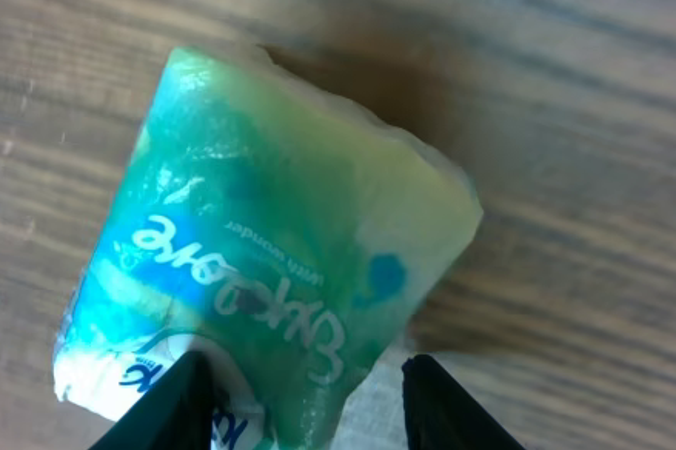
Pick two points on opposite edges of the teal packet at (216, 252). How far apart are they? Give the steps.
Real span ≈ 5.1 cm
Edge pixels: (114, 202), (391, 337)
Span in the image = √((391 - 114)² + (337 - 202)²) = 308 px
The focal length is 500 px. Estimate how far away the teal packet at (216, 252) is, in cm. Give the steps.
Distance = focal length × real span / span in the image = 500 × 5.1 / 308 = 8.3 cm
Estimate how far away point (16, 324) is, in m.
0.118
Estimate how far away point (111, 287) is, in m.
0.083
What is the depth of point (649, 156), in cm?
9.0
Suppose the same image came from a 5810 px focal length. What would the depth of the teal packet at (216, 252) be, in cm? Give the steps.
Distance = focal length × real span / span in the image = 5810 × 5.1 / 308 = 96.2 cm
